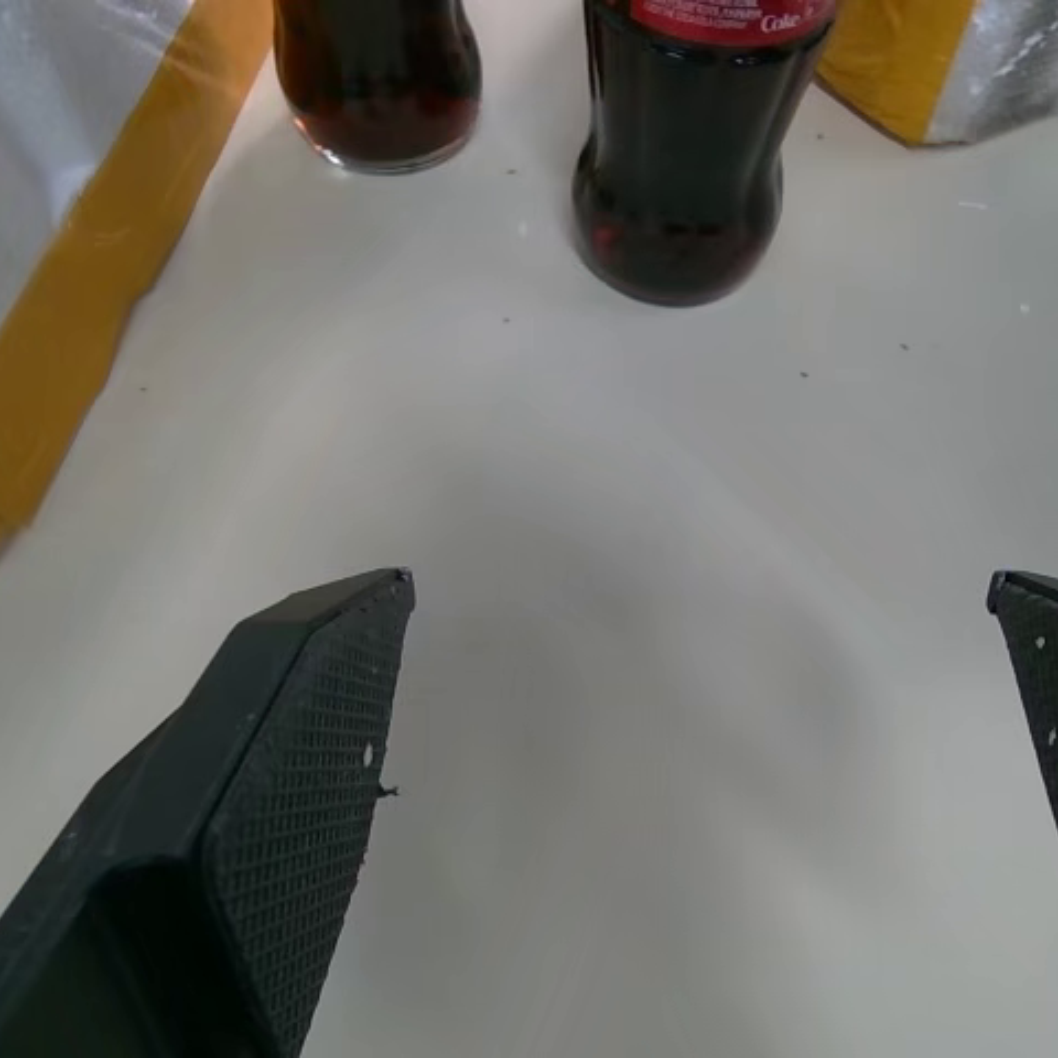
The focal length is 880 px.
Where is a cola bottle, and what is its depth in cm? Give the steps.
Position in the image: (382, 76)
Edges: (283, 85), (479, 85)
Apparent span = 479 − 283 = 196 px
True span ≈ 5.3 cm
Distance = focal length × true span / apparent span = 880 × 5.3 / 196 = 23.8 cm
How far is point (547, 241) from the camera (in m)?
0.236
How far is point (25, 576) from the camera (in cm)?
18.2
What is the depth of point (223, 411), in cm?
20.4
